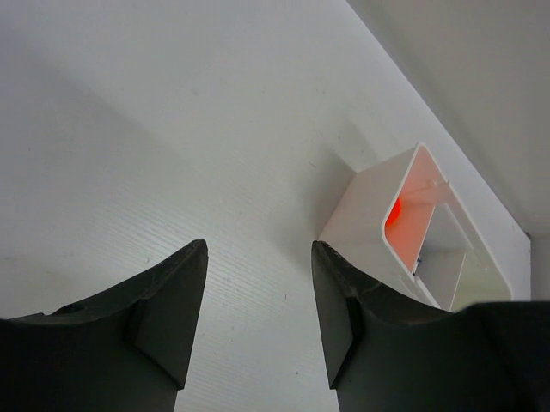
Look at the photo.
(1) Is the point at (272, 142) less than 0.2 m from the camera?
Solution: No
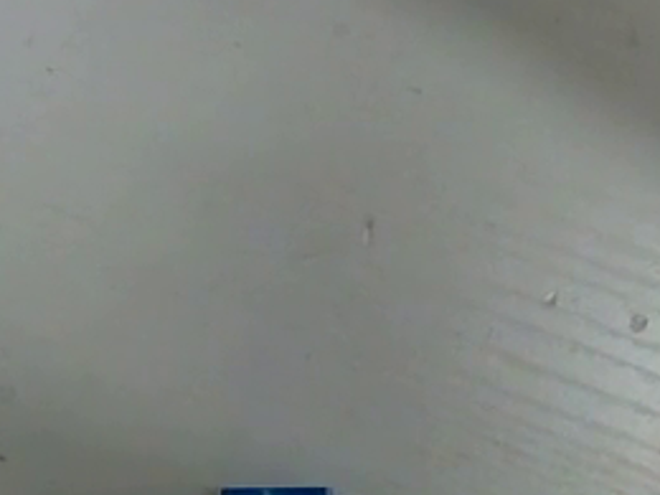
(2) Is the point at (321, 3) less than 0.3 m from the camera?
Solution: Yes
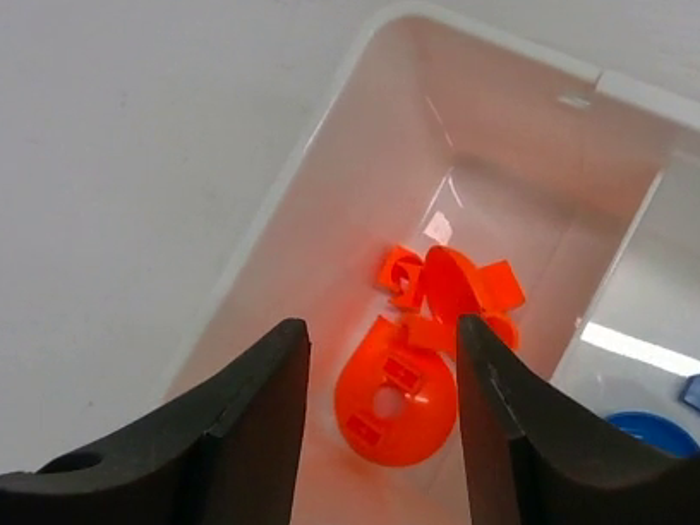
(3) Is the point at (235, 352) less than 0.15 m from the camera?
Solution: No
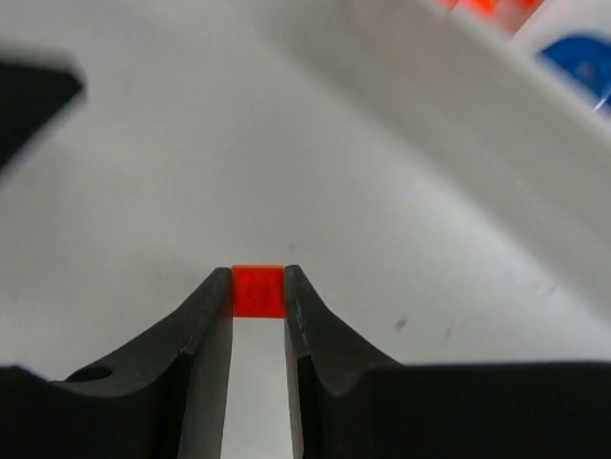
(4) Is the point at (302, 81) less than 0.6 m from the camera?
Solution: Yes
